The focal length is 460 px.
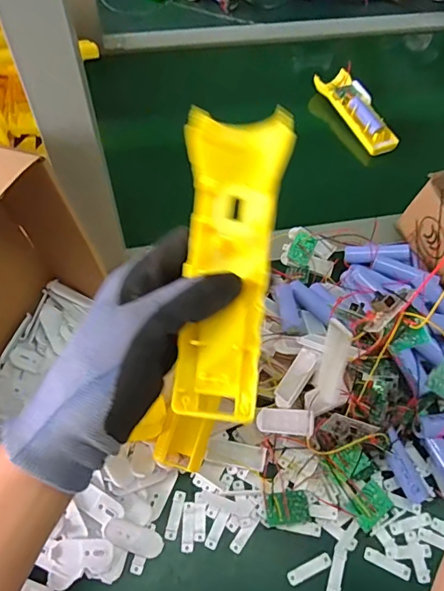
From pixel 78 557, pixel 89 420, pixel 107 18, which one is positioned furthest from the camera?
pixel 107 18

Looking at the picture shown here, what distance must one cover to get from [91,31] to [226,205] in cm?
55.8

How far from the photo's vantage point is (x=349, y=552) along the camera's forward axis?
37.5 cm

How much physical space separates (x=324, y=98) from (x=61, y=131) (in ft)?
1.524

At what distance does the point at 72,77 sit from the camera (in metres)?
0.302

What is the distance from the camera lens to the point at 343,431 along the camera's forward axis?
0.336 m

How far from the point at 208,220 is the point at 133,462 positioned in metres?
0.242

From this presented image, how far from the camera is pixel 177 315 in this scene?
21.7cm

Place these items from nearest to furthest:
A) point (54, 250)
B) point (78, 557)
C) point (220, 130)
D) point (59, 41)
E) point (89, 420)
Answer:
point (89, 420)
point (220, 130)
point (59, 41)
point (78, 557)
point (54, 250)

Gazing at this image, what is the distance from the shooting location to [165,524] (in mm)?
380

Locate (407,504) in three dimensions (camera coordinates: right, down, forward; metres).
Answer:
(0.158, 0.178, 0.392)

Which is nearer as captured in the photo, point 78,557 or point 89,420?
point 89,420

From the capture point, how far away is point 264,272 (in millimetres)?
240

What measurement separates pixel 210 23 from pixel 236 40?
0.282ft

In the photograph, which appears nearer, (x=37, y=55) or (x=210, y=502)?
(x=37, y=55)

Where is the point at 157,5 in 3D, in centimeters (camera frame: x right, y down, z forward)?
(-11.0, -49.4, 78.3)

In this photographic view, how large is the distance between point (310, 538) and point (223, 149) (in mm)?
317

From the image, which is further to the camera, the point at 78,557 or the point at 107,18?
the point at 107,18

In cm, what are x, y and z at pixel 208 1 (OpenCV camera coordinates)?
(-2.2, -50.4, 78.9)

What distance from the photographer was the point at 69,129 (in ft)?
1.073

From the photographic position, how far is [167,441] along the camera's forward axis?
0.382 meters

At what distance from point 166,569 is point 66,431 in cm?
21.5

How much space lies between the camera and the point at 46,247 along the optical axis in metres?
0.413
